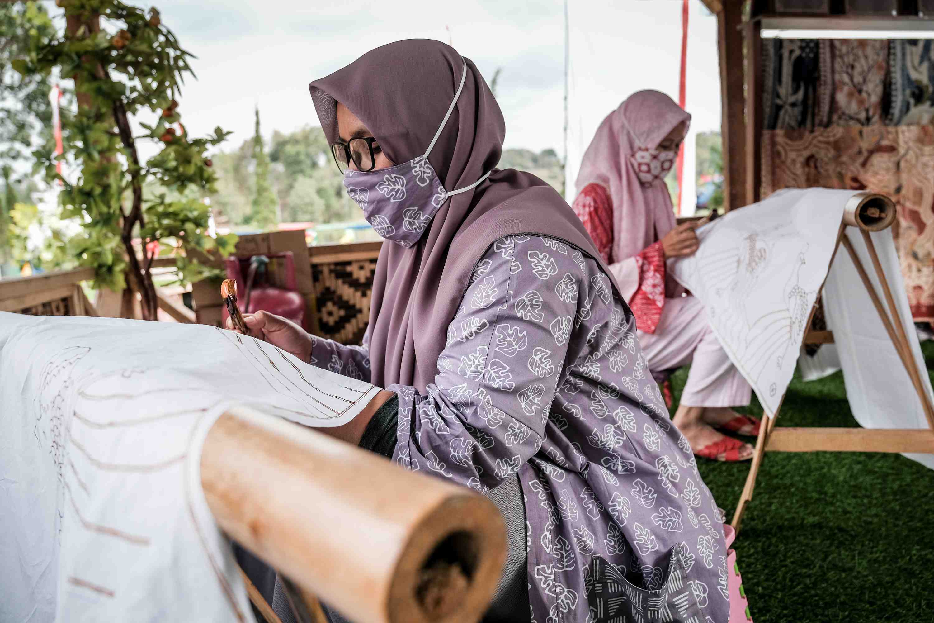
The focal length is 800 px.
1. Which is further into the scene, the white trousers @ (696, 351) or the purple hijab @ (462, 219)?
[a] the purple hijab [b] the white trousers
b
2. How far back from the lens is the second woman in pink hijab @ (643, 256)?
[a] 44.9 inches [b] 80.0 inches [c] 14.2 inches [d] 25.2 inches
b
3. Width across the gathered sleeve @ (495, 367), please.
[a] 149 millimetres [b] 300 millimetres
a
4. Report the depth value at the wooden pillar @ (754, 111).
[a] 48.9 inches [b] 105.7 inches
b
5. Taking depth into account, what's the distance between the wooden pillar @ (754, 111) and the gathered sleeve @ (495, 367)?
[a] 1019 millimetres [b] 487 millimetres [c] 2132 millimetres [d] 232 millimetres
c
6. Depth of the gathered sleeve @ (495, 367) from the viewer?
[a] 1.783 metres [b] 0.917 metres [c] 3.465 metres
b
